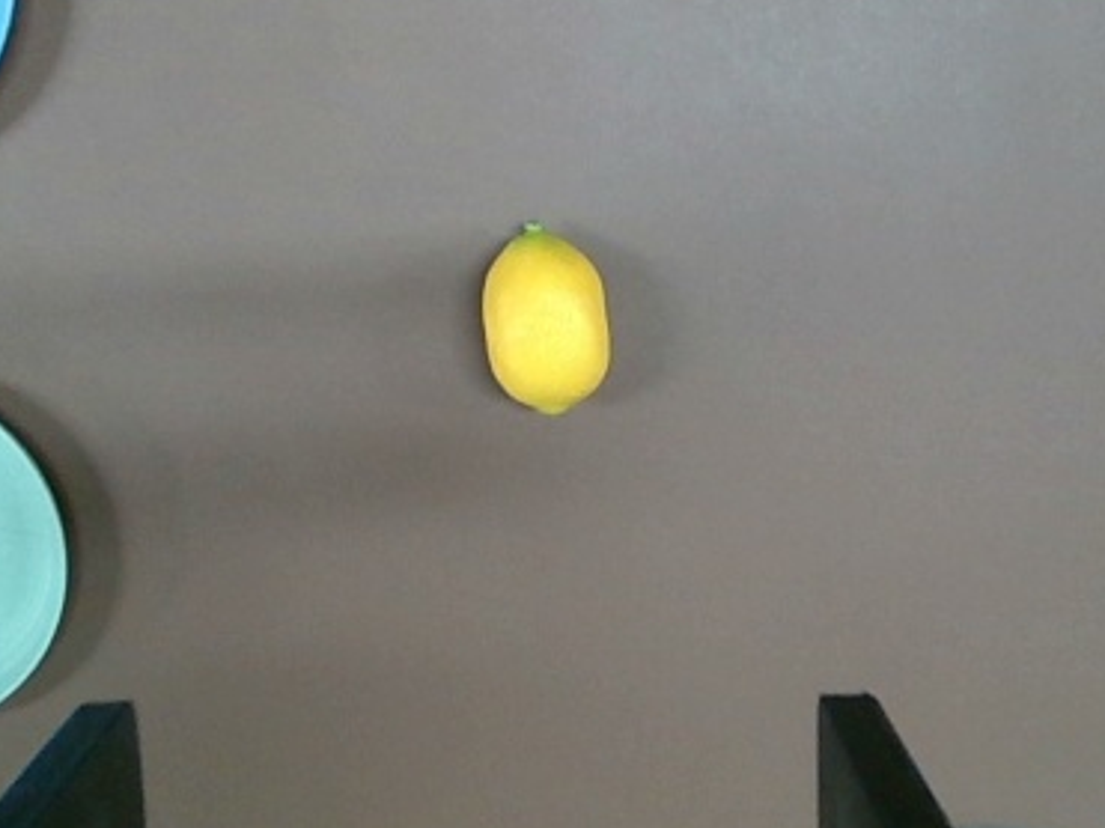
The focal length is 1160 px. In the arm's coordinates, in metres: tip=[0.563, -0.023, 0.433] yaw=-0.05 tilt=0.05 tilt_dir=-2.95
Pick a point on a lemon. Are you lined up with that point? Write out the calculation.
Lemon: pixel (546, 326)
Where the gripper would land: (565, 319)
Error right in the picture ~ -0.009 m
Error up in the picture ~ -0.003 m
Picture right, in the arm's axes = (cos(yaw), sin(yaw)) = (cos(-0.05), sin(-0.05)) = (0.999, -0.050)
Picture up, in the arm's axes = (-sin(yaw), cos(yaw)) = (0.050, 0.999)
Move = error right * picture right + error up * picture up = -0.009 * (0.999, -0.050) + (-0.003) * (0.050, 0.999) = (-0.009, -0.003) m
Target = tip + move = (0.563, -0.023) + (-0.009, -0.003) = (0.554, -0.026) m
Length of the move = sqrt((-0.009)**2 + (-0.003)**2) = 0.009 m
Lined up (within 0.02 m)? 0.009 < 0.02, so yes
